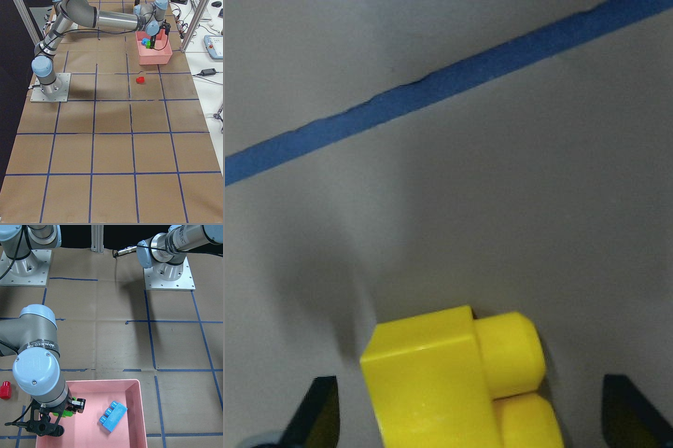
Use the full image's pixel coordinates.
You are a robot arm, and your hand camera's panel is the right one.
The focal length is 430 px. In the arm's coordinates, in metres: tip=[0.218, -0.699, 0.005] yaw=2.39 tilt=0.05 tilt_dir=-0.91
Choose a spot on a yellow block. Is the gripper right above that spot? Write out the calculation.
Yellow block: pixel (437, 382)
Where the gripper would land: (472, 381)
Error right in the picture ≈ -0.011 m
Error up in the picture ≈ 0.010 m
Picture right, in the arm's axes = (cos(yaw), sin(yaw)) = (cos(2.39), sin(2.39)) = (-0.731, 0.683)
Picture up, in the arm's axes = (-sin(yaw), cos(yaw)) = (-0.683, -0.731)
Move = error right × picture right + error up × picture up = -0.011 × (-0.731, 0.683) + 0.010 × (-0.683, -0.731) = (0.001, -0.015) m
New position = tip + move = (0.218, -0.699) + (0.001, -0.015) = (0.219, -0.714) m
Length of the move = √(0.001² + (-0.015)²) = 0.015 m
Lined up (within 0.02 m)? 0.015 < 0.02, so yes
